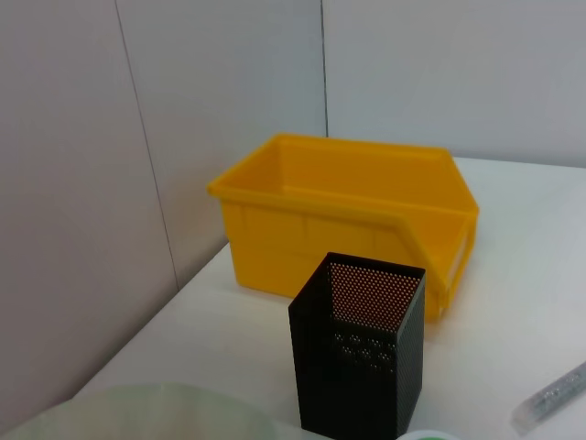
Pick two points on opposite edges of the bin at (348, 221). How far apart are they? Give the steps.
Actual size ≈ 25.6 cm
Edges: (208, 194), (473, 243)
Size in pixels = √((473 - 208)² + (243 - 194)²) = 269 px
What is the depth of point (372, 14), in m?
0.77
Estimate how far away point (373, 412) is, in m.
0.37
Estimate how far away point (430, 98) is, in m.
0.80
